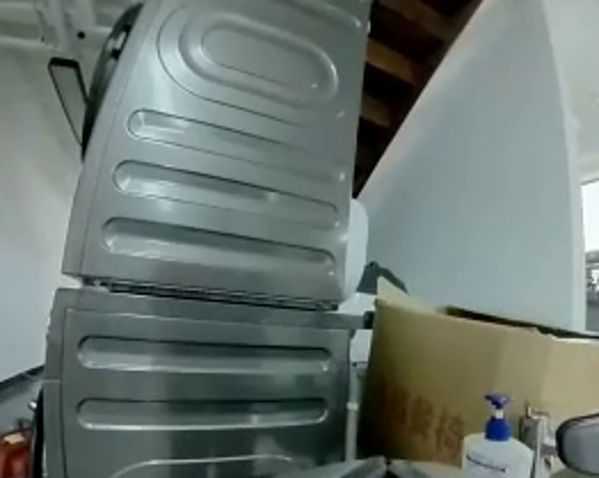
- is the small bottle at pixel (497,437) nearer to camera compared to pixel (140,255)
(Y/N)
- Y
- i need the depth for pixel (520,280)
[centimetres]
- Estimated at 105 centimetres.
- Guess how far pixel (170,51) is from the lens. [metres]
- Close to 0.59 metres.
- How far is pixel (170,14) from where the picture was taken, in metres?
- The depth is 0.60 metres.
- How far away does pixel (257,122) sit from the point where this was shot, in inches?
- Around 25 inches.
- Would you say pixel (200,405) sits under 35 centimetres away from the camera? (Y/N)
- N
